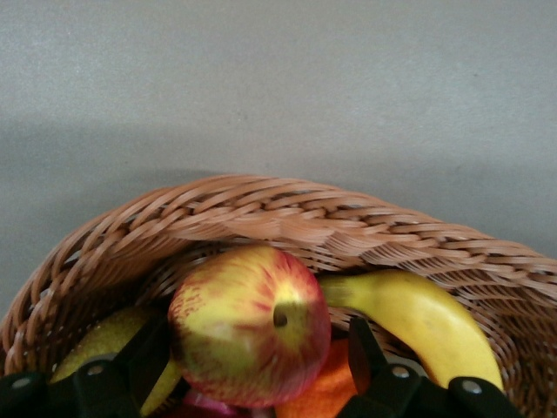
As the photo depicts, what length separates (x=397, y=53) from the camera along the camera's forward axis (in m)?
0.183

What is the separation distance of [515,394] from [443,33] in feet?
0.782

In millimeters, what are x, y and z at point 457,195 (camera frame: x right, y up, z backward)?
(107, 10, -204)

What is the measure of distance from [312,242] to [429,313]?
73 mm

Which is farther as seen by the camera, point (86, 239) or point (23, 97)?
point (23, 97)

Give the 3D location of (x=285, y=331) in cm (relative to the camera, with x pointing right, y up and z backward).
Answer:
(0.2, -4.7, -13.4)

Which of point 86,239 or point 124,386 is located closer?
point 124,386

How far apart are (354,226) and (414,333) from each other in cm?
8.3

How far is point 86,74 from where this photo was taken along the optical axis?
0.177 meters

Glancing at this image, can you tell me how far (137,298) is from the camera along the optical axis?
0.192 metres

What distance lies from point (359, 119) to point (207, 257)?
11.5 cm

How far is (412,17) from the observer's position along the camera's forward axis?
179mm

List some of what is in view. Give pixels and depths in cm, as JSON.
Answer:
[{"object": "apple", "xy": [235, 331], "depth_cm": 12.8}]

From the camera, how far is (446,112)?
0.630ft

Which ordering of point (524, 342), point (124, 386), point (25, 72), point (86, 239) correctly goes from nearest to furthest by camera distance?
point (124, 386) → point (86, 239) → point (25, 72) → point (524, 342)

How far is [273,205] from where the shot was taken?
138 mm

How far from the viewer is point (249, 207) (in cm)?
13.6

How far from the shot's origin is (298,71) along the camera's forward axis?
183 millimetres
